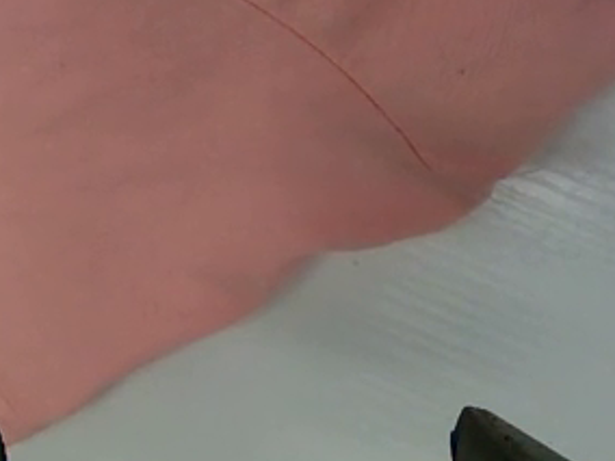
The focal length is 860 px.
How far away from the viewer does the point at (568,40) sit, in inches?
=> Roughly 6.9 inches from the viewpoint.
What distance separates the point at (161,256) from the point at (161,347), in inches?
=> I get 1.2 inches.
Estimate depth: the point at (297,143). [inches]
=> 7.8 inches, roughly.
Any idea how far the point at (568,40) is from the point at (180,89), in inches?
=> Close to 3.3 inches.
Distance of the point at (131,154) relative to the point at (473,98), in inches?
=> roughly 3.2 inches
